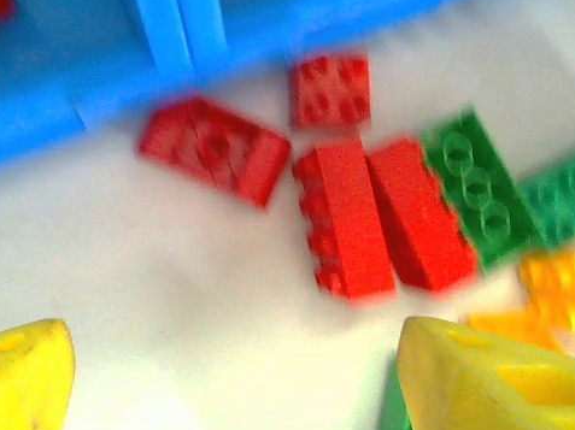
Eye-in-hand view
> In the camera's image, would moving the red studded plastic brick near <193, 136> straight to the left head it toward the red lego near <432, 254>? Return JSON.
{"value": "no"}
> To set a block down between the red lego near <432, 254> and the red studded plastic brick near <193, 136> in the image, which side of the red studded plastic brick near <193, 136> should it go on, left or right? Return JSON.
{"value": "right"}
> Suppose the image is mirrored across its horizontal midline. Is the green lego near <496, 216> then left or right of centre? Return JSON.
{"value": "right"}
